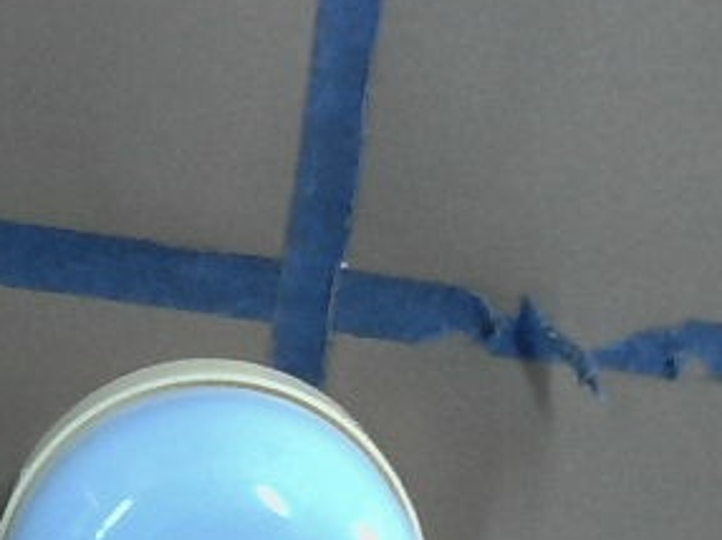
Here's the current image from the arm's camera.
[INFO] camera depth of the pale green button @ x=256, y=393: Pale green button not visible.
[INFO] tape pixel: x=314, y=261
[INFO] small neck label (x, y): No small neck label in this image.
